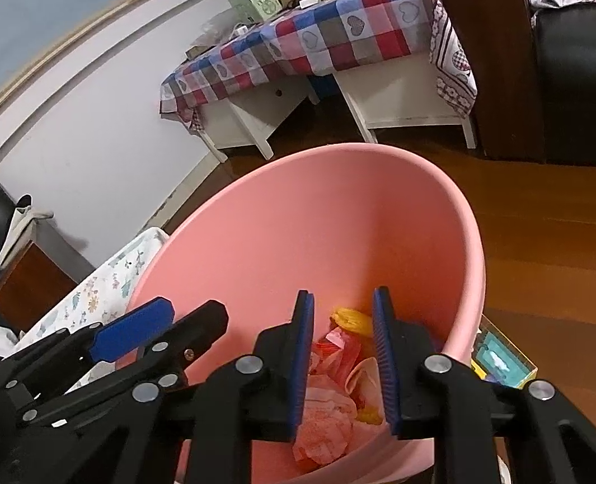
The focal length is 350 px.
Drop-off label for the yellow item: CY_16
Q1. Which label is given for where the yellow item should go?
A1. CY_16

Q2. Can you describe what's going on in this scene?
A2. A black gripper is reaching into a large pink bin with some crumpled items and something yellow inside. Behind it is a room with a reddish-brown floor, a pale wall and white furniture covered by a checked cloth with hearts on it.

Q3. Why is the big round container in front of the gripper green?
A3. It isn't green; the container is pink.

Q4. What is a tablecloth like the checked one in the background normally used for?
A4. It is normally used to cover and protect a table or similar surface, and to decorate it.

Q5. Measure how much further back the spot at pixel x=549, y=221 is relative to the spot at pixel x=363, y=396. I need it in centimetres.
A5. 34 cm

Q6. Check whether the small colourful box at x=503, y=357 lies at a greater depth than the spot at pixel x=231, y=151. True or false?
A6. false

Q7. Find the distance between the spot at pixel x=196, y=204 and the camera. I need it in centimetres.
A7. 156 cm

